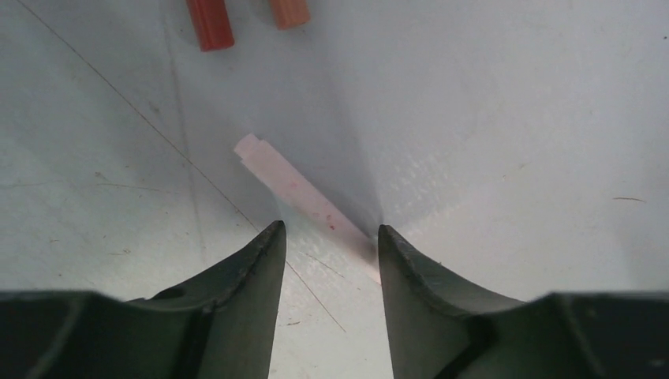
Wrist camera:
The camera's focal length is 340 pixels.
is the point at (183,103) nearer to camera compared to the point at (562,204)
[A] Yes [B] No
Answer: A
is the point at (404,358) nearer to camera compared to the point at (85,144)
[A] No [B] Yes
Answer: B
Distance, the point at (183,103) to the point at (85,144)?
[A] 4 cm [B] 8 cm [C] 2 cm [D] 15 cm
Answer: A
